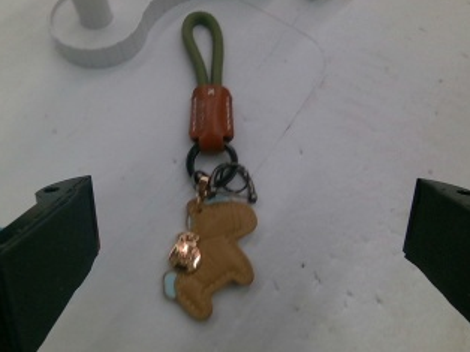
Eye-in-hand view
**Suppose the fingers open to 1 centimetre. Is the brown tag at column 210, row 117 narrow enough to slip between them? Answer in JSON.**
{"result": false}

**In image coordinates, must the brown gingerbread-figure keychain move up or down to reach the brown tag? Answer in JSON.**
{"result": "up"}

